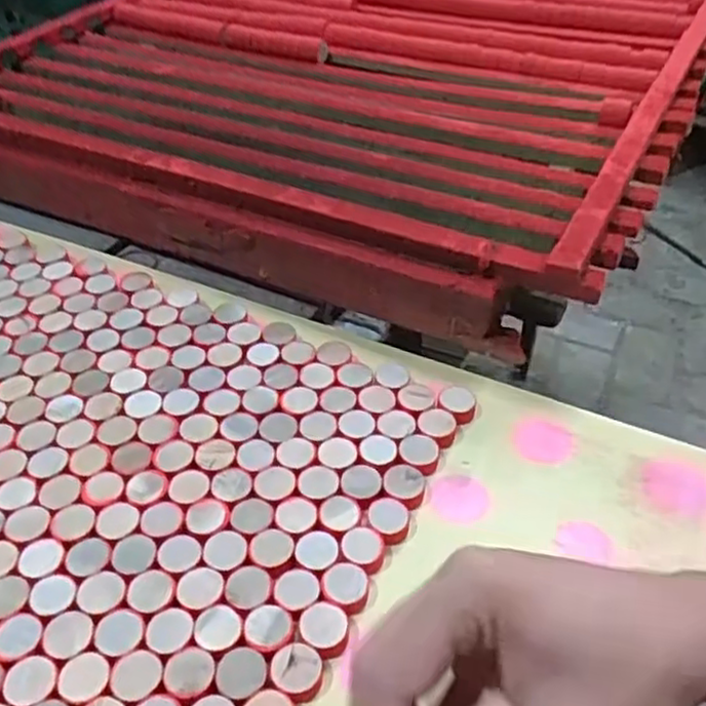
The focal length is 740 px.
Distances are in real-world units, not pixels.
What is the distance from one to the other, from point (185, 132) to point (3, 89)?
0.652 feet

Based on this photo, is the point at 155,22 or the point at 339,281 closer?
the point at 339,281

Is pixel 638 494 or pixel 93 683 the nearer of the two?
pixel 93 683

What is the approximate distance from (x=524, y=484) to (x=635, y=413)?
1.030 meters

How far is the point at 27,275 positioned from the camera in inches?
20.74

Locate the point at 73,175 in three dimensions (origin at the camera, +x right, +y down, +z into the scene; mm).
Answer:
(-216, -137, 569)

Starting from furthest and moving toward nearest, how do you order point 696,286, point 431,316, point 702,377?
point 696,286, point 702,377, point 431,316

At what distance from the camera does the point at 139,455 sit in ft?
1.330

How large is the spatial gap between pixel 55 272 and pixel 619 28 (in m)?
0.580

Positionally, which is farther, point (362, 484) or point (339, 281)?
point (339, 281)

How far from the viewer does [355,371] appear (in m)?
0.455

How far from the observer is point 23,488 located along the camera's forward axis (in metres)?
0.391

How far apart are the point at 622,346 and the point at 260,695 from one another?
1.279 meters

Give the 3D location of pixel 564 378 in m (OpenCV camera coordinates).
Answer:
(0.392, 0.047, 1.366)

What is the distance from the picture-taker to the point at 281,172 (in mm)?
538

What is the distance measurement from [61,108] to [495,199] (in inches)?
14.70

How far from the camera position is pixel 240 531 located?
372 millimetres

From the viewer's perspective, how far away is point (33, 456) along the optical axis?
406 millimetres

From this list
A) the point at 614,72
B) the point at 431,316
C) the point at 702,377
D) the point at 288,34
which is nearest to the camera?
the point at 431,316

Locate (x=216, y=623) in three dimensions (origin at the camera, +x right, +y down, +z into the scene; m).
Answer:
(-0.062, 0.123, 0.336)

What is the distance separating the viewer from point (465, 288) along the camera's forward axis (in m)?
0.449

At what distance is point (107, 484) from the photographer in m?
0.391

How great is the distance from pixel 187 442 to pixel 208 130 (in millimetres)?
289
